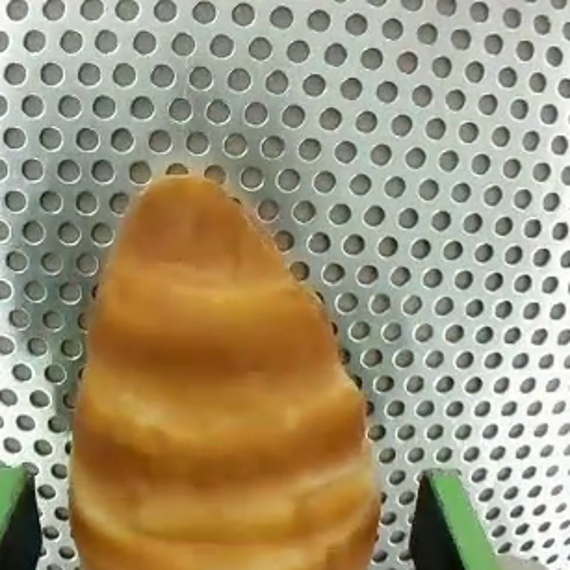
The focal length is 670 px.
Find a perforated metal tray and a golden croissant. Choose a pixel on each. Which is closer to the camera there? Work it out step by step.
Perforated metal tray: pixel (509, 106), depth ≈ 14.1 cm
Golden croissant: pixel (225, 494), depth ≈ 11.9 cm
Depths: 11.9 < 14.1
Closer: golden croissant
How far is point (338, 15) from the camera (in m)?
0.133
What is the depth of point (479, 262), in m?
0.154
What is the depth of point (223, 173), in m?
0.145
